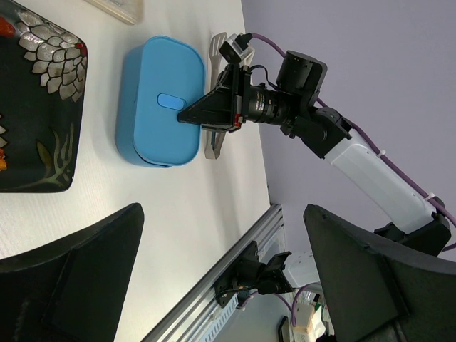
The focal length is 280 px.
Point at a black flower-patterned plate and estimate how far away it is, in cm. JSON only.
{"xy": [43, 58], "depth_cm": 31.3}
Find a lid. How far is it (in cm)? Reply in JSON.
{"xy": [172, 78], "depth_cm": 43.1}
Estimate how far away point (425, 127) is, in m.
0.66
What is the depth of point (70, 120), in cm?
33.2
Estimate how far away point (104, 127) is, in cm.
39.0
